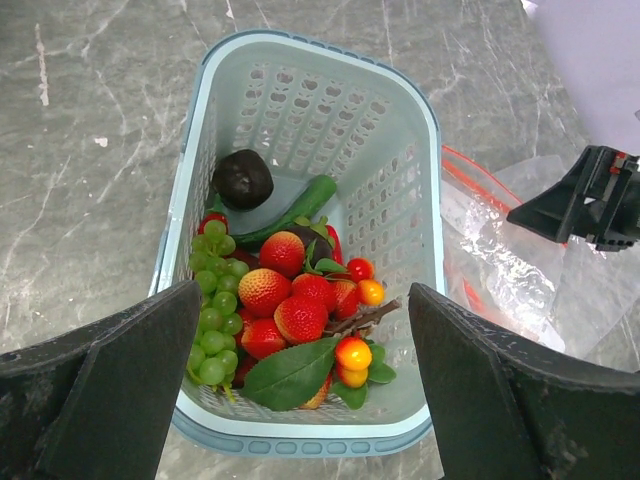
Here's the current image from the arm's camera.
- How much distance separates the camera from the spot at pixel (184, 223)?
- 24.9 cm.
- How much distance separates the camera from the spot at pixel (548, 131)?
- 66.3 cm.
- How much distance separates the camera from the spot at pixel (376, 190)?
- 39.7 cm.
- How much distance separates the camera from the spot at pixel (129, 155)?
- 41.0 cm.
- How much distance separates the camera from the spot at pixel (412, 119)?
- 34.0 cm.
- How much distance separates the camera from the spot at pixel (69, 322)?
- 34.4 cm.
